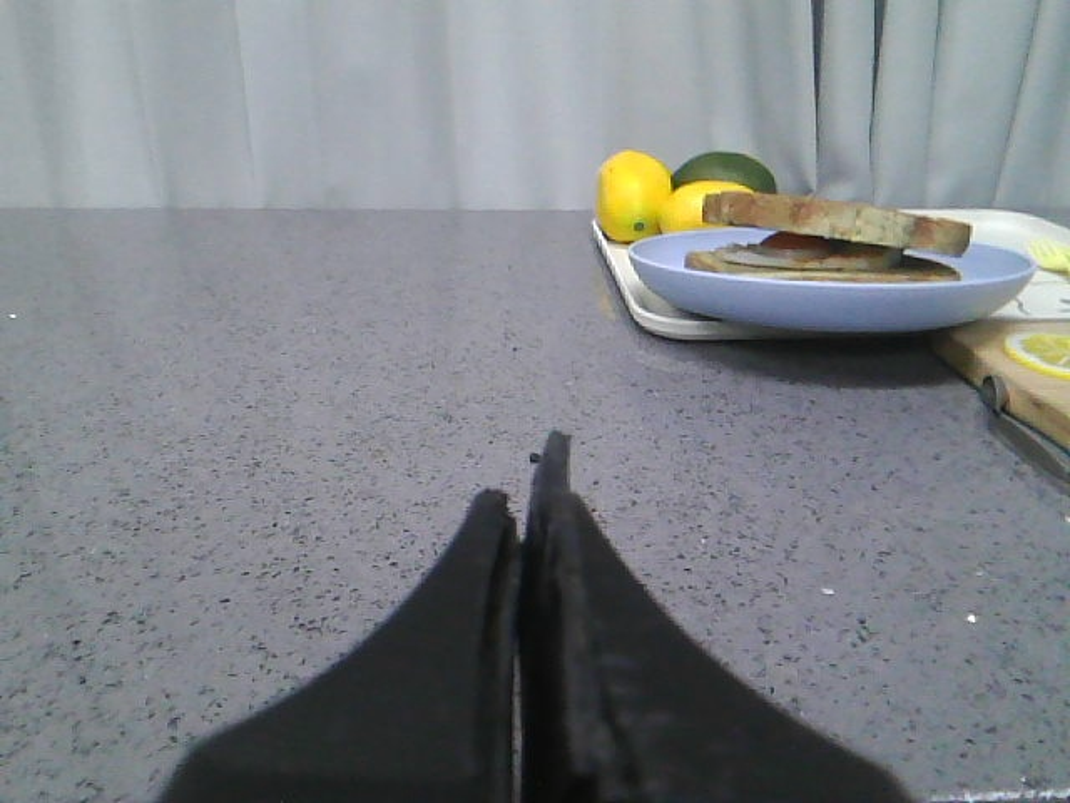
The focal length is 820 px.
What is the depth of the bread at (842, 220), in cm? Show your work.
Real size ≈ 13.9 cm
Edges: (704, 201), (969, 238)
Apparent size = √((969 - 704)² + (238 - 201)²) = 268 px
Depth = focal length · real size / apparent size = 820 · 13.9 / 268 = 42.5 cm
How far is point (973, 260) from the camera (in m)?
0.491
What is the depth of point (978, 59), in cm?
74.7
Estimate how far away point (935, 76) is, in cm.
76.1
